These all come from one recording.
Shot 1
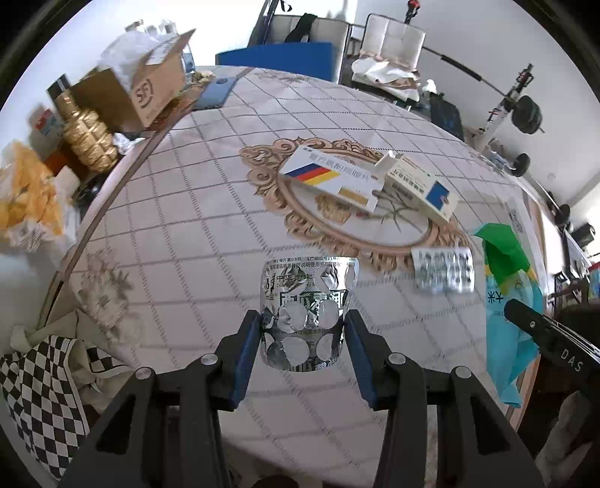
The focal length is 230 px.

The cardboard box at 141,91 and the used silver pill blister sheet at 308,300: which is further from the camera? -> cardboard box
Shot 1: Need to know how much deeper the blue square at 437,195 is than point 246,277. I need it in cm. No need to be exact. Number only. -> 5
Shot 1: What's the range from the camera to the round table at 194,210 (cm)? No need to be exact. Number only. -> 30
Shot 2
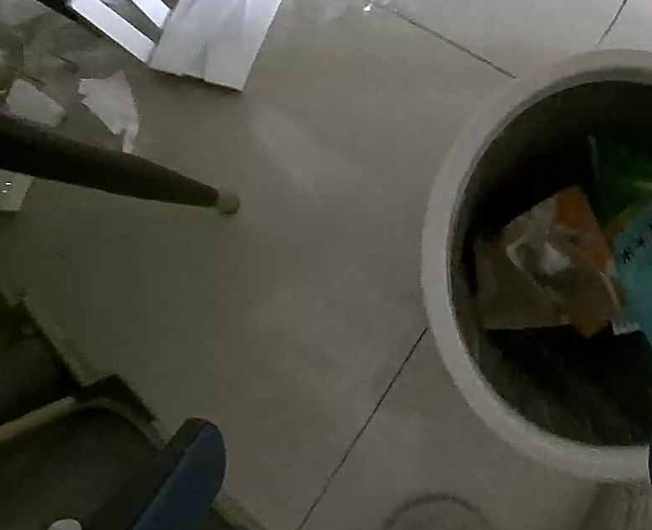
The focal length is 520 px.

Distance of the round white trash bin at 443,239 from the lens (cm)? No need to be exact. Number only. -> 27
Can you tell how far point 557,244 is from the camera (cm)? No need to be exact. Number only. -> 35
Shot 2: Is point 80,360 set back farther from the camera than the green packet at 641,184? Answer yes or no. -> Yes.
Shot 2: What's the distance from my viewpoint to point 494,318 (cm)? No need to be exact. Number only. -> 40
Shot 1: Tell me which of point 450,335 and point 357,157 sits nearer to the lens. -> point 450,335
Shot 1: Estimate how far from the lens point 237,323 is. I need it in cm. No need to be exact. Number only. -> 25
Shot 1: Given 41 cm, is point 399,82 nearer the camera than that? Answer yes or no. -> No.
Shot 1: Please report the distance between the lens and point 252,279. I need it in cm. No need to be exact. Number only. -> 27
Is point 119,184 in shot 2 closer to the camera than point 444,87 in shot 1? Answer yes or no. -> Yes.
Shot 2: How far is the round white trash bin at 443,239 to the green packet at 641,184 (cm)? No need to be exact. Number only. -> 17
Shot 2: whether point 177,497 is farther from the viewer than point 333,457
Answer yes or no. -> No.
